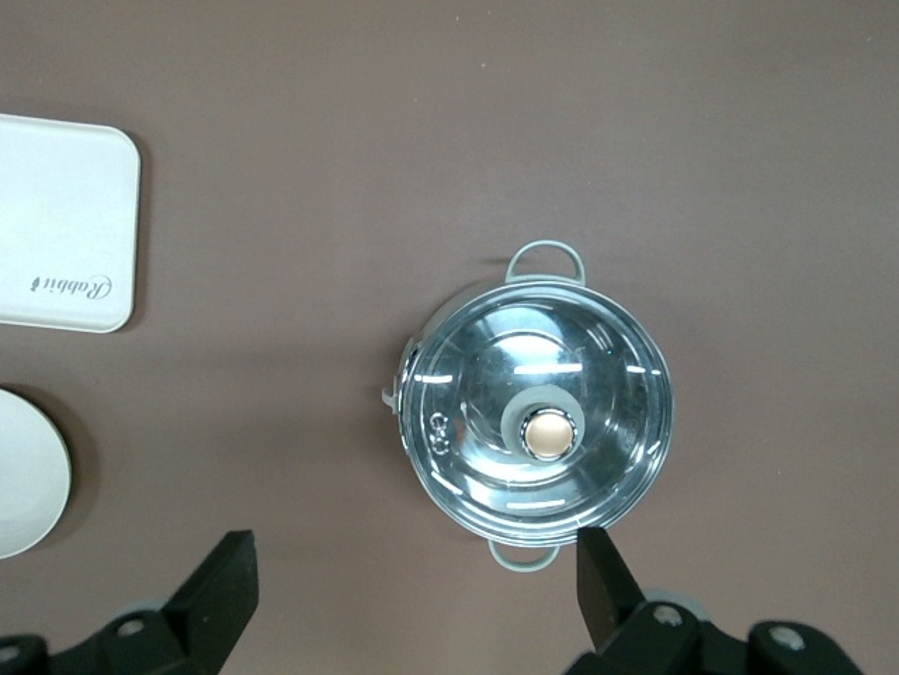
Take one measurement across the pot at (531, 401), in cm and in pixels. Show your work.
True size: about 23.6 cm
Edge pixels: (433, 498), (636, 320)
Size in pixels = sqrt((636 - 433)^2 + (498 - 320)^2) = 270 px
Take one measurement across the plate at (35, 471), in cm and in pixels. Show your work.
True size: about 15.4 cm
Edge pixels: (35, 408), (35, 543)
Size in pixels = 543 - 408 = 135 px
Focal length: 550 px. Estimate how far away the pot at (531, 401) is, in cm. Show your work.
Depth = focal length * true size / size in pixels = 550 * 23.6 / 270 = 48.1 cm
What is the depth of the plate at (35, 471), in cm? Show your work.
Depth = focal length * true size / size in pixels = 550 * 15.4 / 135 = 62.7 cm
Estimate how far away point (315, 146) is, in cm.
58.4
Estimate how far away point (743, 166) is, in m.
0.591
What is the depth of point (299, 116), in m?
0.581
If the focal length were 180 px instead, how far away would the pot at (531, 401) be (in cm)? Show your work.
Depth = focal length * true size / size in pixels = 180 * 23.6 / 270 = 15.7 cm
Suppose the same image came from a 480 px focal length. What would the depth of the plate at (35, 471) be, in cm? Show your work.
Depth = focal length * true size / size in pixels = 480 * 15.4 / 135 = 54.8 cm
